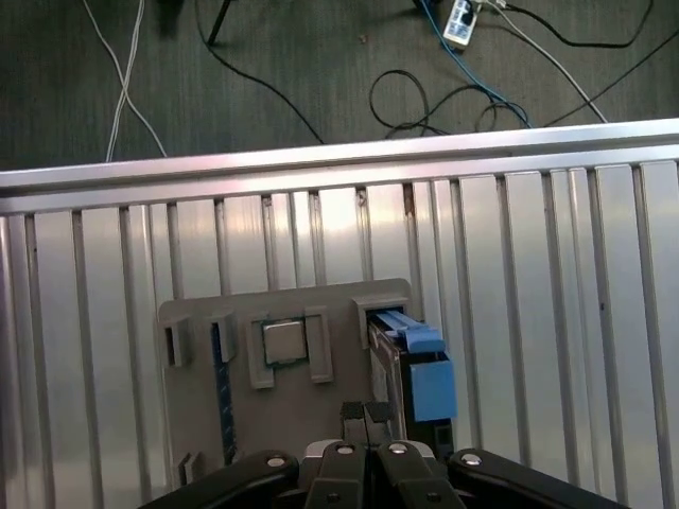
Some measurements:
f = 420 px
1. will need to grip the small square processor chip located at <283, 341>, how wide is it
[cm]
3.3 cm
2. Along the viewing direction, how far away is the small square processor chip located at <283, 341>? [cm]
33.4 cm
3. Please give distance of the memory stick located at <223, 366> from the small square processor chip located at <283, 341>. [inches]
2.0 in
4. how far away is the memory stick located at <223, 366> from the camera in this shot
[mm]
328 mm
